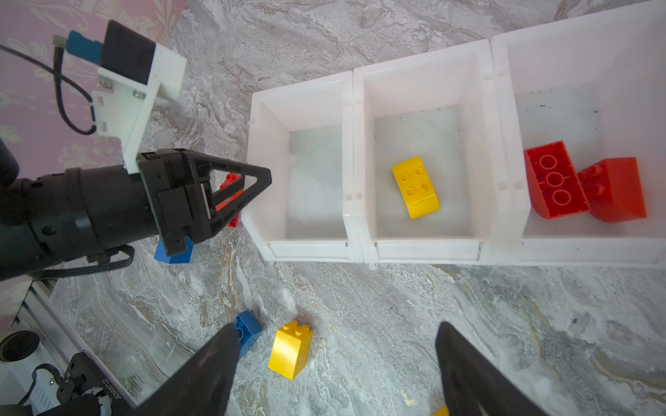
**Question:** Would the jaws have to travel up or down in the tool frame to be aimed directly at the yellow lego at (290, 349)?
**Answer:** down

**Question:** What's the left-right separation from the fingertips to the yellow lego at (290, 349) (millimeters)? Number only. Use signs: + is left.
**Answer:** 46

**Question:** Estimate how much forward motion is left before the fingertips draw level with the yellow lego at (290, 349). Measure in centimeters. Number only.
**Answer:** 9.7

